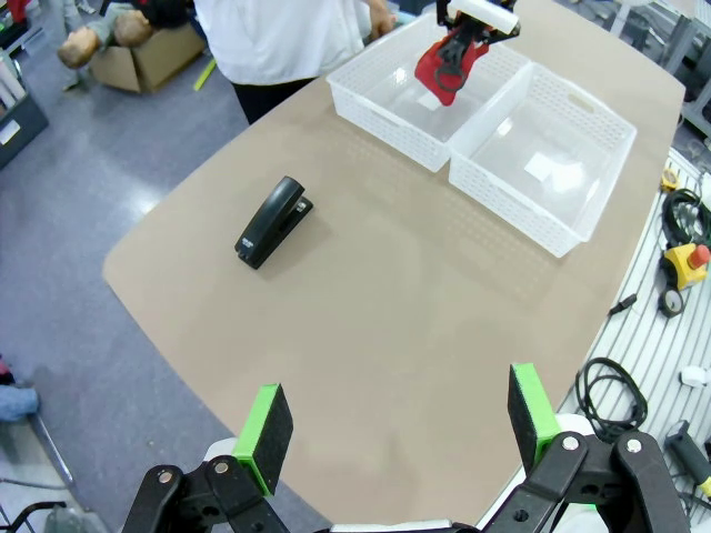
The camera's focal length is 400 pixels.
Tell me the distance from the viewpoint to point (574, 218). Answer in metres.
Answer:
0.54
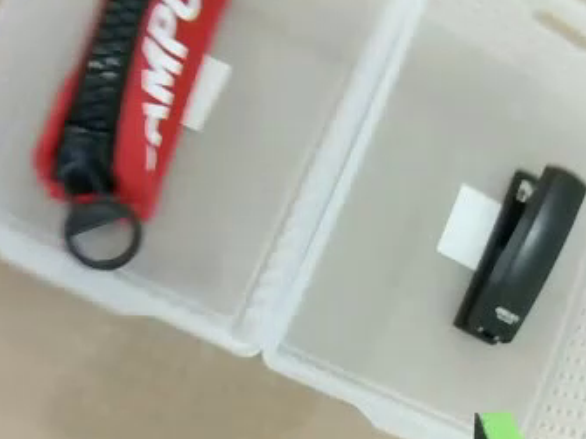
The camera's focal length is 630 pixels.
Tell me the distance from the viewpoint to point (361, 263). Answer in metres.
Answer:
0.40
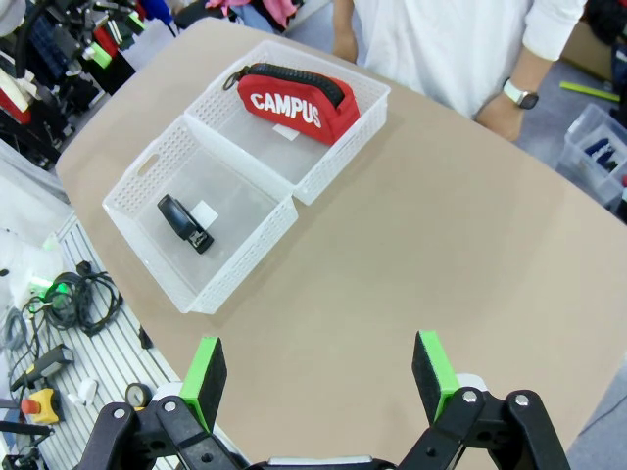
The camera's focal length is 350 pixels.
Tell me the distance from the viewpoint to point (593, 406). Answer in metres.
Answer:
0.32
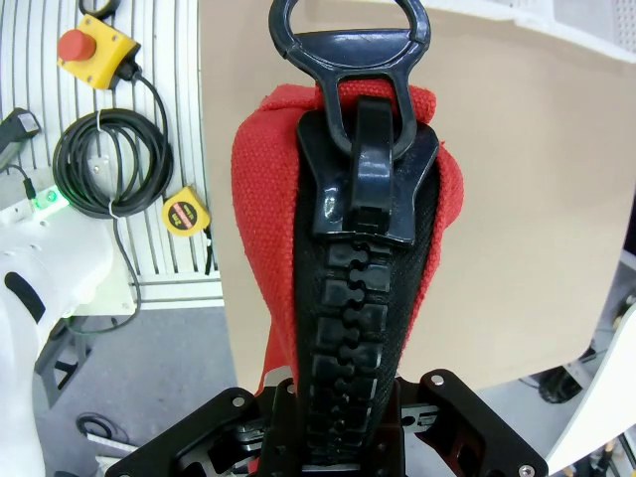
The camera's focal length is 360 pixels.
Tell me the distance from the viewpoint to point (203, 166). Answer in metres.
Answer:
0.45
